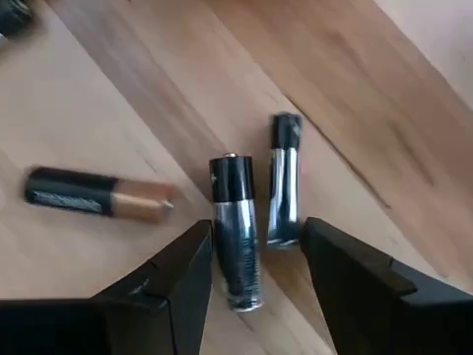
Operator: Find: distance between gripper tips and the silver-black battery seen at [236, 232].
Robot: 1.4 cm
